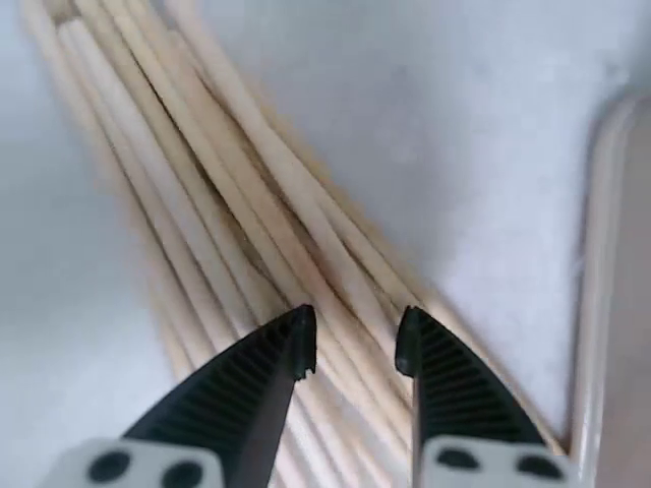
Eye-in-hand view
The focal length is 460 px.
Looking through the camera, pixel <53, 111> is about 11.6 cm away.
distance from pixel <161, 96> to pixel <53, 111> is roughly 2.6 cm
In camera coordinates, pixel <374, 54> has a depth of 12.5 cm.
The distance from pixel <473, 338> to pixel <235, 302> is 7.4 cm.
